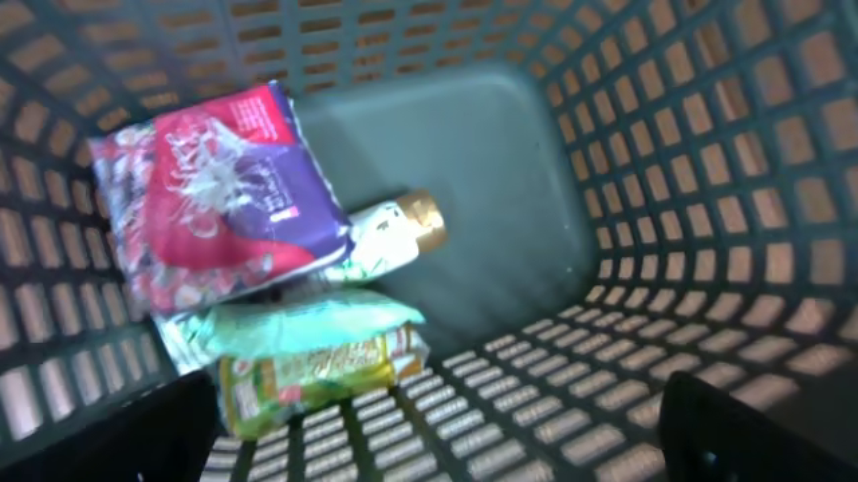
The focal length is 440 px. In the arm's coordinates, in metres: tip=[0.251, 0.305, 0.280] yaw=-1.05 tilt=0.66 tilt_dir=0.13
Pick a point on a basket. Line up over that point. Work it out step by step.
Basket: pixel (621, 133)
Where the gripper would land: (347, 338)
Error right in the picture ≈ 0.203 m
Error up in the picture ≈ 0.155 m
Picture right, in the arm's axes = (cos(yaw), sin(yaw)) = (cos(-1.05), sin(-1.05)) = (0.498, -0.867)
Picture up, in the arm's axes = (-sin(yaw), cos(yaw)) = (0.867, 0.498)
Move = error right × picture right + error up × picture up = 0.203 × (0.498, -0.867) + 0.155 × (0.867, 0.498) = (0.235, -0.099) m
Goal = tip + move = (0.251, 0.305) + (0.235, -0.099) = (0.486, 0.206) m
Distance to move = √(0.235² + (-0.099)²) = 0.255 m
Lined up before the move (within 0.02 m)? 0.255 ≥ 0.02, so no
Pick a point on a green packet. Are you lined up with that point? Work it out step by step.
Green packet: pixel (275, 387)
Where the gripper would land: (347, 338)
Error right in the picture ≈ -0.040 m
Error up in the picture ≈ -0.031 m
Picture right, in the arm's axes = (cos(yaw), sin(yaw)) = (cos(-1.05), sin(-1.05)) = (0.498, -0.867)
Picture up, in the arm's axes = (-sin(yaw), cos(yaw)) = (0.867, 0.498)
Move = error right × picture right + error up × picture up = -0.040 × (0.498, -0.867) + (-0.031) × (0.867, 0.498) = (-0.047, 0.019) m
Goal = tip + move = (0.251, 0.305) + (-0.047, 0.019) = (0.204, 0.324) m
Distance to move = √((-0.047)² + 0.019²) = 0.051 m
Lined up (within 0.02 m)? 0.051 ≥ 0.02, so no
